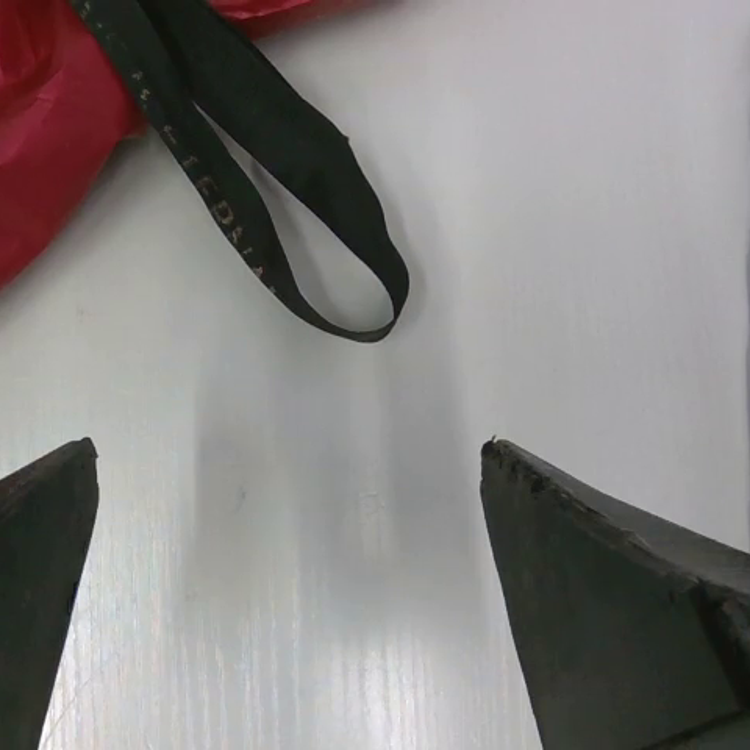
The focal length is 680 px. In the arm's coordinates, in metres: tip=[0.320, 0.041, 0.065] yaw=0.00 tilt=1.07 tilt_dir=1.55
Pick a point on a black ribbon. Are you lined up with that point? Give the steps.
Black ribbon: at (192, 69)
Going straight down, the gripper lands at: (283, 466)
Offset right in the image ≈ -0.026 m
Offset up in the image ≈ 0.107 m
Image right, in the arm's axes = (cos(yaw), sin(yaw)) = (cos(0.00), sin(0.00)) = (1.000, 0.000)
Image up, in the arm's axes = (-sin(yaw), cos(yaw)) = (0.000, 1.000)
Move = offset right × image right + offset up × image up = -0.026 × (1.000, 0.000) + 0.107 × (0.000, 1.000) = (-0.026, 0.107) m
Target = tip + move = (0.320, 0.041) + (-0.026, 0.107) = (0.294, 0.148) m
Length of the move = √((-0.026)² + 0.107²) = 0.110 m
Lined up (within 0.02 m)? 0.110 ≥ 0.02, so no
